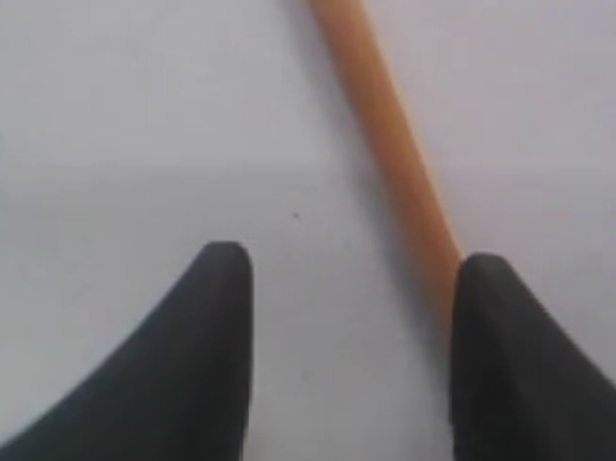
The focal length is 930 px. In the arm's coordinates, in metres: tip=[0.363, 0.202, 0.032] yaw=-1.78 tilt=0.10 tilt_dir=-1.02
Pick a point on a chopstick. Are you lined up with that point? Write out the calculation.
Chopstick: at (358, 83)
Spot straight below the gripper: (339, 264)
Gap right in the image ≈ 0.002 m
Gap up in the image ≈ 0.030 m
Image right, in the arm's axes = (cos(yaw), sin(yaw)) = (cos(-1.78), sin(-1.78)) = (-0.208, -0.978)
Image up, in the arm's axes = (-sin(yaw), cos(yaw)) = (0.978, -0.208)
Move = gap right × image right + gap up × image up = 0.002 × (-0.208, -0.978) + 0.030 × (0.978, -0.208) = (0.029, -0.008) m
Target = tip + move = (0.363, 0.202) + (0.029, -0.008) = (0.392, 0.194) m
Distance to move = √(0.029² + (-0.008)²) = 0.030 m
Lined up (within 0.02 m)? 0.030 ≥ 0.02, so no
